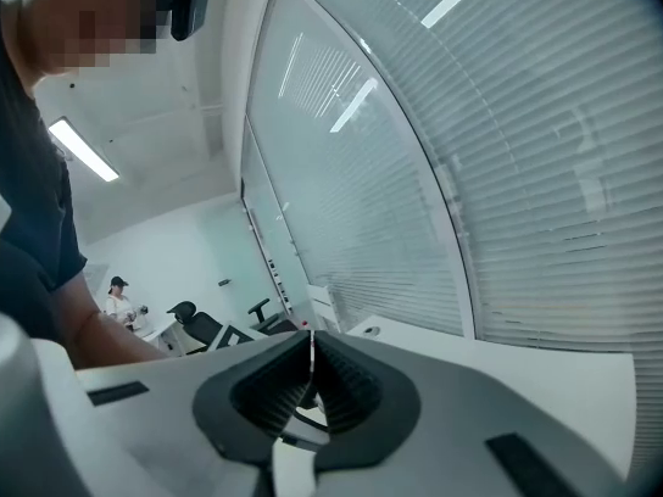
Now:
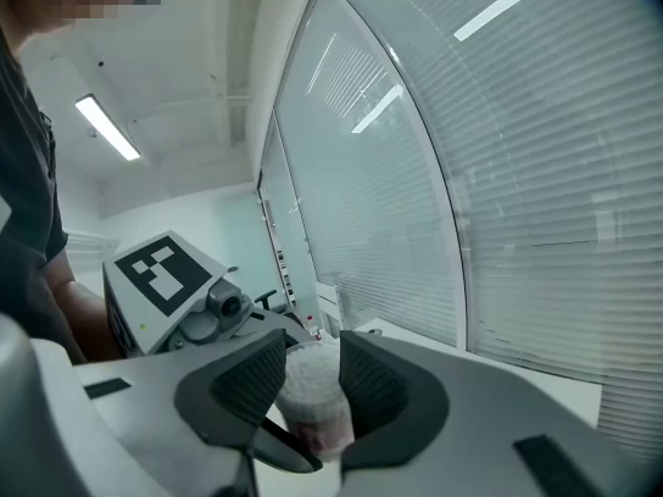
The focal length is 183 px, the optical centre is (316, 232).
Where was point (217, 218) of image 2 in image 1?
[203, 232]
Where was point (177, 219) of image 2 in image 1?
[163, 238]
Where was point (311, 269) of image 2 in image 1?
[301, 273]
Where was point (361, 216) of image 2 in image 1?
[347, 213]
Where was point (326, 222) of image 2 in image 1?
[312, 224]
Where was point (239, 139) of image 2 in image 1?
[218, 149]
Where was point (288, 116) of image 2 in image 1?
[264, 120]
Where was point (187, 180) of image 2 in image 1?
[169, 197]
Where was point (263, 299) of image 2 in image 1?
[257, 309]
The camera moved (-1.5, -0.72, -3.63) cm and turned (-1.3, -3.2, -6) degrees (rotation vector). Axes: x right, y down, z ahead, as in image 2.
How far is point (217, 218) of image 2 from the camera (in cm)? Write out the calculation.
Same point in image 1: (203, 232)
Lens distortion: too large to triangulate
Depth ≈ 282.6 cm
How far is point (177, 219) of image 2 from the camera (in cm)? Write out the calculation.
Same point in image 1: (163, 238)
Lens distortion: too large to triangulate
Depth ≈ 258.4 cm
